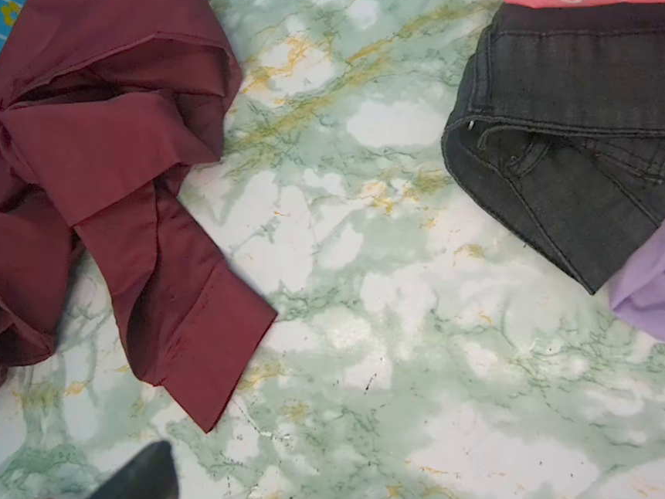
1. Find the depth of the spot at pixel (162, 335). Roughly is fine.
47 cm
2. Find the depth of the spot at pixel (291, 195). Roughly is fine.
44 cm
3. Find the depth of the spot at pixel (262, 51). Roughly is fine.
48 cm
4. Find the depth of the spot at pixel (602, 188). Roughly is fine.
28 cm
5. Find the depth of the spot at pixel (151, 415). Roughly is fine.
48 cm
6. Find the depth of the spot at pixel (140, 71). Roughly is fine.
50 cm
